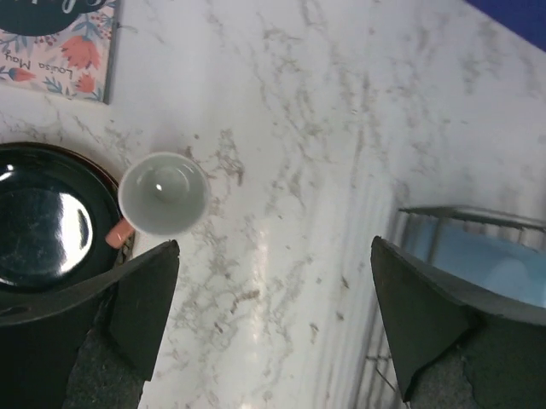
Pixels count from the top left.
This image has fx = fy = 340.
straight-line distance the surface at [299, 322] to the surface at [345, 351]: 8.2 cm
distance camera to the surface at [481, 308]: 7.3 cm
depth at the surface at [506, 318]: 6.3 cm
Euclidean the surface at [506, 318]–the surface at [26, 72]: 35.1 cm
